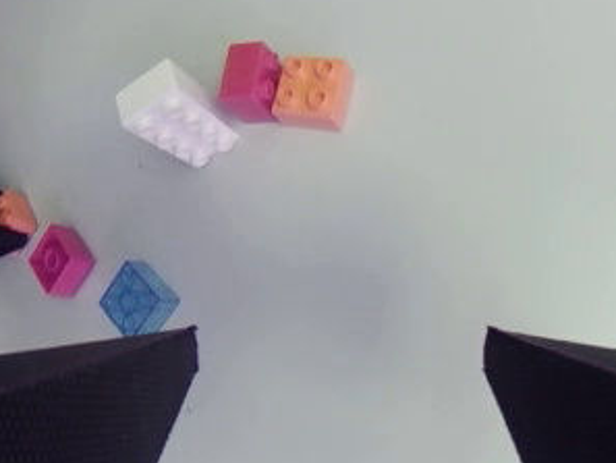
<question>Is the orange square brick located at (312, 98) narrow enough to fit in a gripper that opens to 1.8 centimetres?
A: No
B: Yes</question>
<answer>A: No</answer>
<question>If the orange square brick located at (312, 98) were picked up and set down at the blue brick located at (142, 302), which way would it have moved across the image: left or right?
A: left
B: right</question>
<answer>A: left</answer>
<question>Determine if the orange square brick located at (312, 98) sits right or left of the pink brick located at (59, 260) in the picture.
A: left
B: right</question>
<answer>B: right</answer>
<question>On screen, is the orange square brick located at (312, 98) positioned down or up compared with the pink brick located at (59, 260)?
A: up
B: down</question>
<answer>A: up</answer>
<question>Is the orange square brick located at (312, 98) down or up from the blue brick located at (142, 302), going by the image?
A: down
B: up</question>
<answer>B: up</answer>
